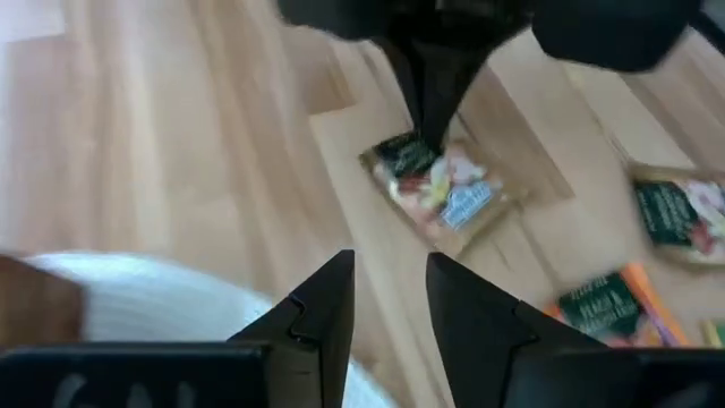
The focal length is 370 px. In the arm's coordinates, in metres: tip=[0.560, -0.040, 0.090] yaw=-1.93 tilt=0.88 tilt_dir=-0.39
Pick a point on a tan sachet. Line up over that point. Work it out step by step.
Tan sachet: pixel (448, 197)
Where the gripper would land: (383, 326)
Error right in the picture ≈ 0.038 m
Error up in the picture ≈ 0.070 m
Picture right, in the arm's axes = (cos(yaw), sin(yaw)) = (cos(-1.93), sin(-1.93)) = (-0.352, -0.936)
Picture up, in the arm's axes = (-sin(yaw), cos(yaw)) = (0.936, -0.352)
Move = error right × picture right + error up × picture up = 0.038 × (-0.352, -0.936) + 0.070 × (0.936, -0.352) = (0.052, -0.060) m
Goal = tip + move = (0.560, -0.040) + (0.052, -0.060) = (0.612, -0.100) m
Distance to move = √(0.052² + (-0.060)²) = 0.079 m
Lined up already (within 0.02 m)? 0.079 ≥ 0.02, so no
